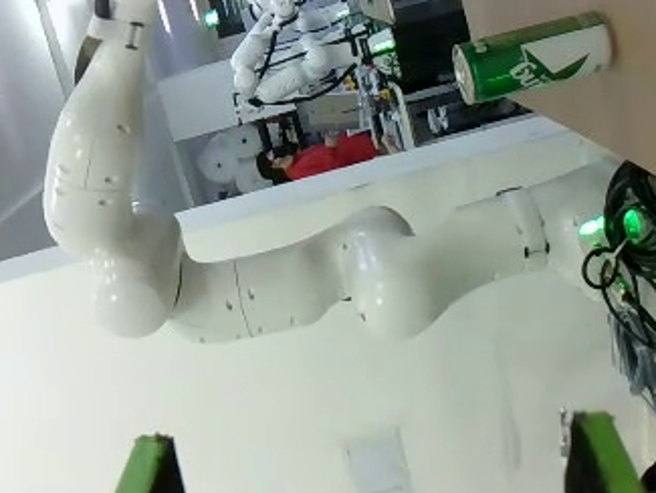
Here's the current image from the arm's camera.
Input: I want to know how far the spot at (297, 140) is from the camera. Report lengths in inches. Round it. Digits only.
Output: 150
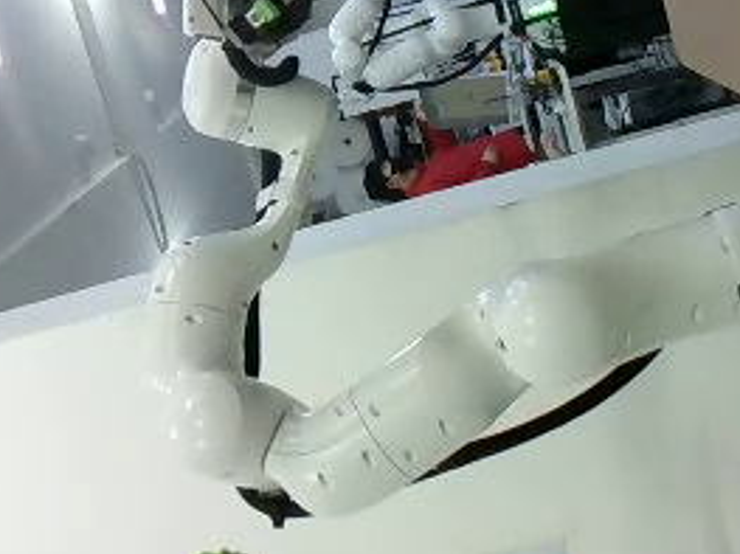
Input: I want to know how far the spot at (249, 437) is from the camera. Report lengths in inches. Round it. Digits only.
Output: 38
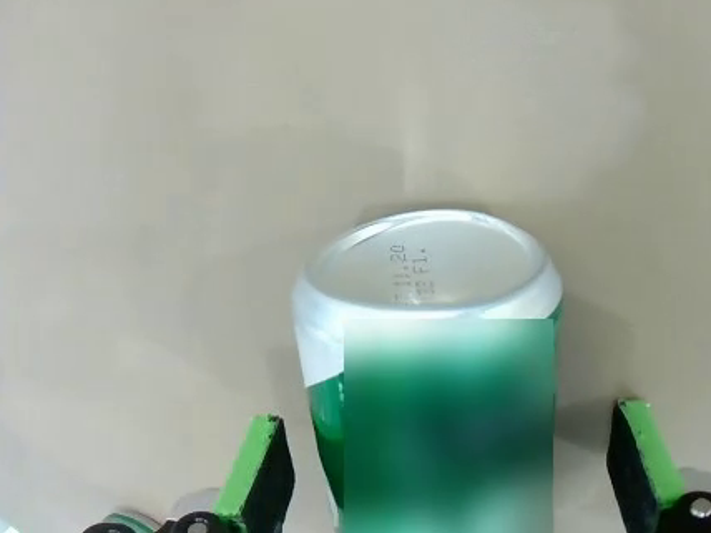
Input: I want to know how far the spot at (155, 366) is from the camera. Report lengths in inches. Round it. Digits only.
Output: 8
